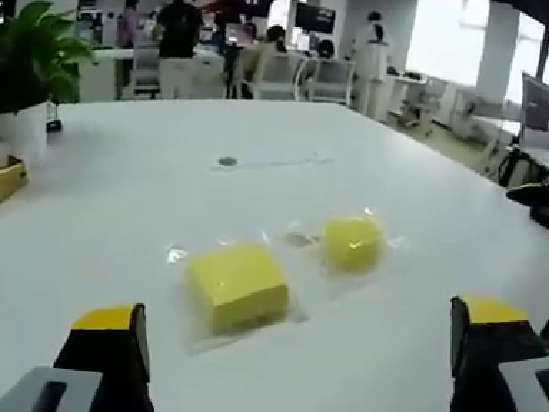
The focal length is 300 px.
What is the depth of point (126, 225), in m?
0.373
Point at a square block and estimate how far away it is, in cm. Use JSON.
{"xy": [236, 286], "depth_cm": 26.8}
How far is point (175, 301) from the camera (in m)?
0.278
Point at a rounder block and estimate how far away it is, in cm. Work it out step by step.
Pixel: (352, 242)
Edges: (321, 248), (384, 240)
Size in pixels = √((384 − 321)² + (248 − 240)²) = 64 px
True size ≈ 8.4 cm
Depth = focal length × true size ÷ size in pixels = 300 × 8.4 ÷ 64 = 39.4 cm
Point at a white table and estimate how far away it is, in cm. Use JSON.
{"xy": [122, 193], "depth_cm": 44.1}
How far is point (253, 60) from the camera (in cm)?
285.4
